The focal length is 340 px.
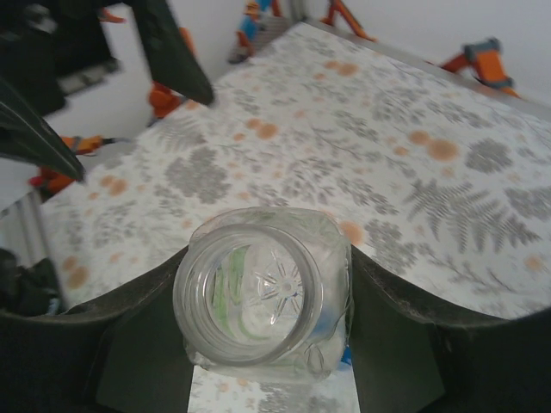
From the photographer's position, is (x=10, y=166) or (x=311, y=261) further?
(x=10, y=166)

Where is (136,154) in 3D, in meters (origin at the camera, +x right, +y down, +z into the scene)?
(-0.288, -0.104, 0.690)

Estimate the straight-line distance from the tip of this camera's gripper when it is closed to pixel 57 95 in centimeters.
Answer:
18.8

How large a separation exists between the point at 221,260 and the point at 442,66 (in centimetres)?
65.4

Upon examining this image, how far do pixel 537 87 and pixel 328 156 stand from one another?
1.071 feet

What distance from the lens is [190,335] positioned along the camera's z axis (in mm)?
99

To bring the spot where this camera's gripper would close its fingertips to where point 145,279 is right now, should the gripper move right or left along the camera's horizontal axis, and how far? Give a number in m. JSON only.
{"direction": "left", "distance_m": 0.037}

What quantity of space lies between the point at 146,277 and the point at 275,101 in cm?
60.6

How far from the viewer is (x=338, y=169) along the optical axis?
1.730 ft

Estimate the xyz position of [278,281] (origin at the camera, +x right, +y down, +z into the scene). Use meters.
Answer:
(0.000, 0.023, 0.100)

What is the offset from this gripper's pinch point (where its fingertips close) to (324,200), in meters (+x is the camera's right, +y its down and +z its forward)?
(0.071, -0.027, 0.355)

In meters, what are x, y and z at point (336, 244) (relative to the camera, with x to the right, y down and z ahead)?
(0.019, 0.013, 0.112)

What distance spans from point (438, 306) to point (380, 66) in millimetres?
645

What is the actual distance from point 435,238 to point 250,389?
28.9cm

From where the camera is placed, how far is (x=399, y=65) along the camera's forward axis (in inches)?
24.52

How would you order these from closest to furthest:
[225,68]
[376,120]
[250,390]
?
[250,390]
[376,120]
[225,68]

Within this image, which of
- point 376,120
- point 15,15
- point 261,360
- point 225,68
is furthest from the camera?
point 225,68

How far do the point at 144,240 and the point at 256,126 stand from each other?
11.21 inches

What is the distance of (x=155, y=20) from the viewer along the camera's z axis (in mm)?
220

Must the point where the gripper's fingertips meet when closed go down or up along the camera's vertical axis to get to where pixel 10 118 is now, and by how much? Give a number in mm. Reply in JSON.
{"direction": "up", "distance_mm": 64}

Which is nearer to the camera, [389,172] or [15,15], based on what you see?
[15,15]

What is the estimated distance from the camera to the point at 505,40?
497mm

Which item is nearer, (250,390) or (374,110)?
(250,390)

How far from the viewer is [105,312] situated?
0.07 meters

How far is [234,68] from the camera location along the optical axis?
769mm

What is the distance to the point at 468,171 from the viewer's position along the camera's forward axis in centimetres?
46.4

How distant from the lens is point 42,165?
7.49 inches
